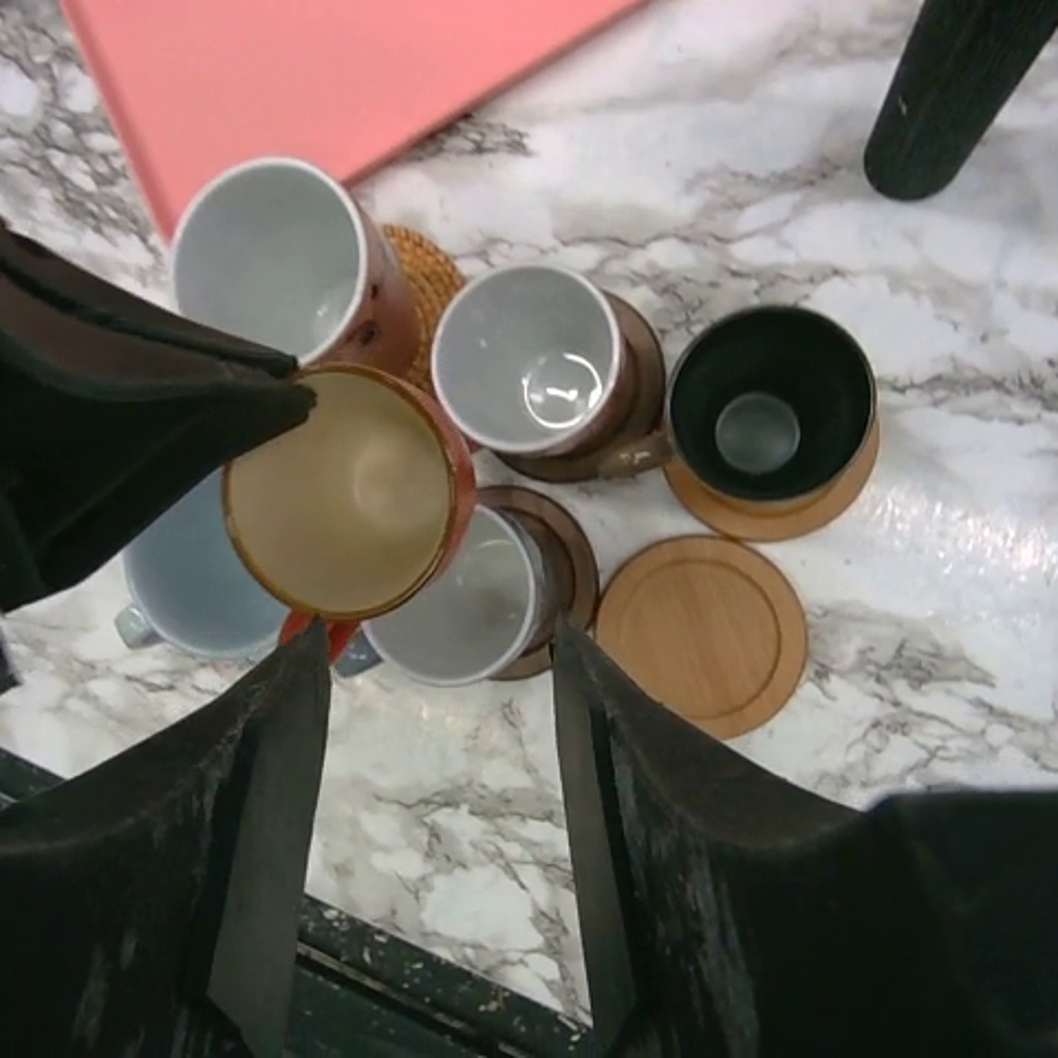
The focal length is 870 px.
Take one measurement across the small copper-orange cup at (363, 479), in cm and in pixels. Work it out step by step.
Physical size ≈ 6.4 cm
Edge pixels: (251, 571), (444, 414)
Apparent size = √((444 − 251)² + (571 − 414)²) = 249 px
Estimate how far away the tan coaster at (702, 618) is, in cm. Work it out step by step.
Physical size ≈ 8.9 cm
Edge pixels: (621, 569), (797, 687)
Apparent size = √((797 − 621)² + (687 − 569)²) = 212 px
Depth = focal length × physical size / apparent size = 870 × 8.9 / 212 = 36.5 cm
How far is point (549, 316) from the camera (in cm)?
34.7
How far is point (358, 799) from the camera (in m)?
0.424
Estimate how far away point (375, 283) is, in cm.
31.6
